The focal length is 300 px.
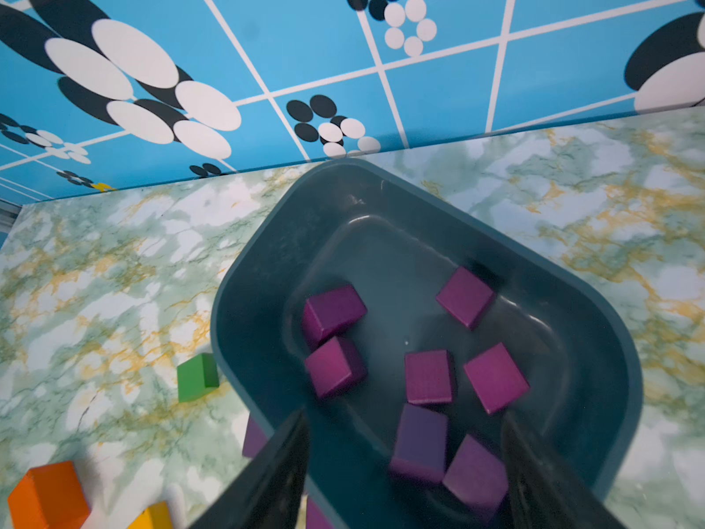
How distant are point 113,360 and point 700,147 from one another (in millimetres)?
552

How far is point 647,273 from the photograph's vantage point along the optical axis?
0.171 m

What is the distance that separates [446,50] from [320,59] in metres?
0.098

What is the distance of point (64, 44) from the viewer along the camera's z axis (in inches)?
10.70

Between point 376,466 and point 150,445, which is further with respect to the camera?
point 150,445

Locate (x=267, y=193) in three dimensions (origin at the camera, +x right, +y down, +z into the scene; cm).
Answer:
(-8.9, -7.3, 33.7)

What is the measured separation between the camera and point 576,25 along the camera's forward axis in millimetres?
178

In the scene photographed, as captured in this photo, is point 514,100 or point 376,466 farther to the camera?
point 514,100

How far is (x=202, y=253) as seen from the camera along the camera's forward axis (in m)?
0.346

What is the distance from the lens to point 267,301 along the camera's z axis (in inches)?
10.36

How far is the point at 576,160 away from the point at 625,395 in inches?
6.97

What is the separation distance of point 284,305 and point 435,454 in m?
0.166

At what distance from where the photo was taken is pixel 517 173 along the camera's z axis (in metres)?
0.231

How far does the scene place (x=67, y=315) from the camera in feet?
1.308

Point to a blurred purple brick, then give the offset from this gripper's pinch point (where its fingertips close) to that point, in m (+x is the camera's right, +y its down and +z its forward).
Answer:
(418,444), offset (0.025, 0.051, 0.079)

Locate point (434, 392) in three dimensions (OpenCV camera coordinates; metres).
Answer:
(0.052, 0.074, 0.179)

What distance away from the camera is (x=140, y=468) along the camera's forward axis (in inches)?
11.41

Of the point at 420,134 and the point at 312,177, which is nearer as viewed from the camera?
the point at 312,177
